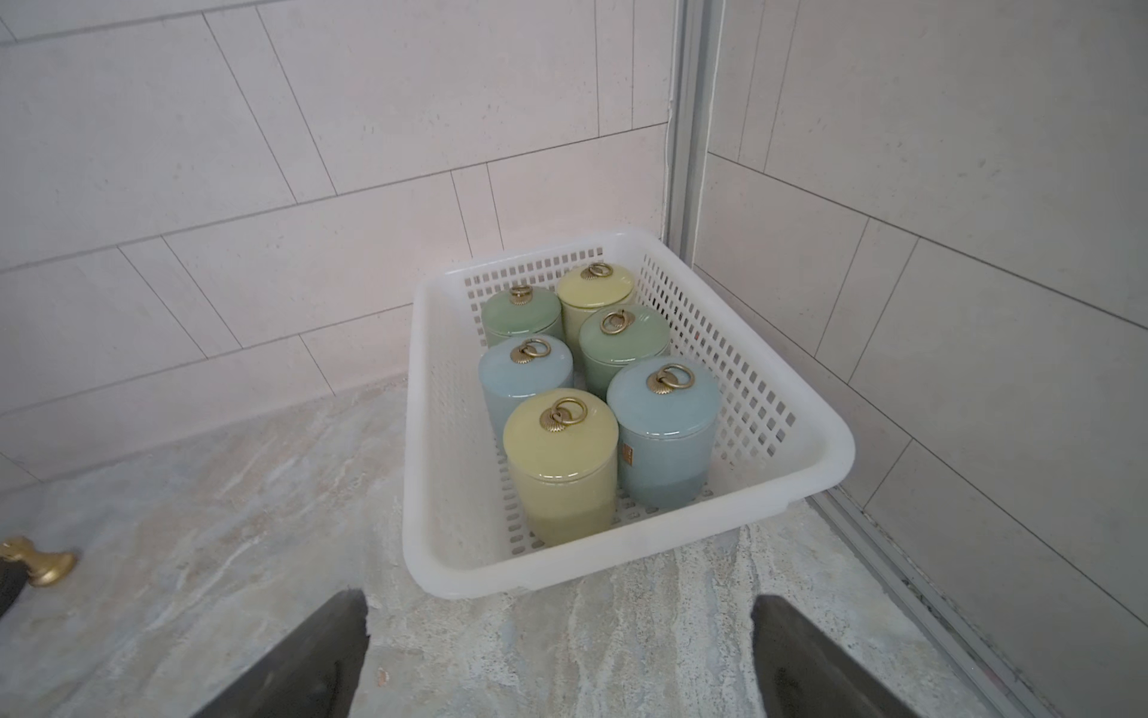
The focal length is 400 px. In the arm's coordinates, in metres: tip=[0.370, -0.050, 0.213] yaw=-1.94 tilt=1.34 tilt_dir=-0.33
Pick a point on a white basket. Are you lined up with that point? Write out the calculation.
White basket: pixel (783, 444)
Going straight down, the gripper lands: below the picture
Offset right in the picture ≈ 0.135 m
Offset up in the picture ≈ 0.147 m
Picture right, in the arm's axes = (cos(yaw), sin(yaw)) = (cos(-1.94), sin(-1.94)) = (-0.361, -0.933)
Picture up, in the arm's axes = (-sin(yaw), cos(yaw)) = (0.933, -0.361)
Move = offset right · picture right + offset up · picture up = 0.135 · (-0.361, -0.933) + 0.147 · (0.933, -0.361) = (0.088, -0.179) m
New position = tip + move = (0.370, -0.050) + (0.088, -0.179) = (0.458, -0.229) m
Distance to move = √(0.088² + (-0.179)²) = 0.199 m
Lined up (within 0.02 m)? 0.199 ≥ 0.02, so no
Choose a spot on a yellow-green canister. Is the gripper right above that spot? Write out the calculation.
Yellow-green canister: pixel (559, 437)
Going straight down, the gripper lands: below the picture
Offset right in the picture ≈ -0.017 m
Offset up in the picture ≈ 0.143 m
Picture right, in the arm's axes = (cos(yaw), sin(yaw)) = (cos(-1.94), sin(-1.94)) = (-0.361, -0.933)
Picture up, in the arm's axes = (-sin(yaw), cos(yaw)) = (0.933, -0.361)
Move = offset right · picture right + offset up · picture up = -0.017 · (-0.361, -0.933) + 0.143 · (0.933, -0.361) = (0.140, -0.036) m
New position = tip + move = (0.370, -0.050) + (0.140, -0.036) = (0.510, -0.086) m
Distance to move = √(0.140² + (-0.036)²) = 0.145 m
Lined up (within 0.02 m)? 0.145 ≥ 0.02, so no
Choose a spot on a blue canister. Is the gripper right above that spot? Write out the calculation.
Blue canister: pixel (663, 397)
Going straight down, the gripper lands: below the picture
Offset right in the picture ≈ 0.058 m
Offset up in the picture ≈ 0.169 m
Picture right, in the arm's axes = (cos(yaw), sin(yaw)) = (cos(-1.94), sin(-1.94)) = (-0.361, -0.933)
Picture up, in the arm's axes = (-sin(yaw), cos(yaw)) = (0.933, -0.361)
Move = offset right · picture right + offset up · picture up = 0.058 · (-0.361, -0.933) + 0.169 · (0.933, -0.361) = (0.137, -0.115) m
New position = tip + move = (0.370, -0.050) + (0.137, -0.115) = (0.507, -0.165) m
Distance to move = √(0.137² + (-0.115)²) = 0.179 m
Lined up (within 0.02 m)? 0.179 ≥ 0.02, so no
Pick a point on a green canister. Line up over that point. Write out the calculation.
Green canister: pixel (524, 310)
Going straight down, the gripper lands: below the picture
Offset right in the picture ≈ -0.053 m
Offset up in the picture ≈ 0.298 m
Picture right, in the arm's axes = (cos(yaw), sin(yaw)) = (cos(-1.94), sin(-1.94)) = (-0.361, -0.933)
Picture up, in the arm's axes = (-sin(yaw), cos(yaw)) = (0.933, -0.361)
Move = offset right · picture right + offset up · picture up = -0.053 · (-0.361, -0.933) + 0.298 · (0.933, -0.361) = (0.297, -0.058) m
New position = tip + move = (0.370, -0.050) + (0.297, -0.058) = (0.667, -0.108) m
Distance to move = √(0.297² + (-0.058)²) = 0.303 m
Lined up to begin with (within 0.02 m)? 0.303 ≥ 0.02, so no
